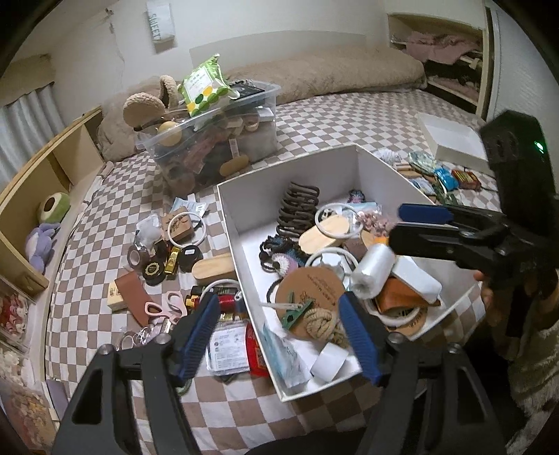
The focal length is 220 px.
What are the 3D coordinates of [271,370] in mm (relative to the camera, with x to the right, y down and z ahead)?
(-5, 104, 151)

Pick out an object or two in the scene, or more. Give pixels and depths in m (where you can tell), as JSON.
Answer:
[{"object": "white tape roll", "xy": [328, 360], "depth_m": 0.205}, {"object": "plastic packet", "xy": [283, 354], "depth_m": 0.193}, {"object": "flat packet", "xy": [229, 344], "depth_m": 0.259}, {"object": "clear plastic bin", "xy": [217, 139]}, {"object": "green clip", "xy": [295, 313], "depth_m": 0.262}, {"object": "wooden oval block", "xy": [213, 267], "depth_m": 0.338}]

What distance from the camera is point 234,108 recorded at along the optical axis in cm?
43.0

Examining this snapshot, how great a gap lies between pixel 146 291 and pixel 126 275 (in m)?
0.05

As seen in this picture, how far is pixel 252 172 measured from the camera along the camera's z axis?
1.095 feet

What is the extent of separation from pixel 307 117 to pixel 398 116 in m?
0.41

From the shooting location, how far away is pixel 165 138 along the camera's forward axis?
0.39 metres

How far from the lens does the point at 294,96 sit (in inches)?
34.06

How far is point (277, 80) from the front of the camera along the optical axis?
0.83 metres

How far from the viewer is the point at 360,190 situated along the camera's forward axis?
0.40m

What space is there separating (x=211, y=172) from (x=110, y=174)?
56.9cm

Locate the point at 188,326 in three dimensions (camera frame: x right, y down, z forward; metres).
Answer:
(-0.039, 0.038, 0.084)

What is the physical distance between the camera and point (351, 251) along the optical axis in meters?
0.30

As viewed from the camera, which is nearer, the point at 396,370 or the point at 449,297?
the point at 396,370

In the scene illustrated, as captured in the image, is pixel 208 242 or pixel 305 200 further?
pixel 208 242

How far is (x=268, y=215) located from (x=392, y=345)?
1.139 ft

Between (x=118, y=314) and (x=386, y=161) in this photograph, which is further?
(x=386, y=161)

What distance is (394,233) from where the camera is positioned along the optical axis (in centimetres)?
11.5
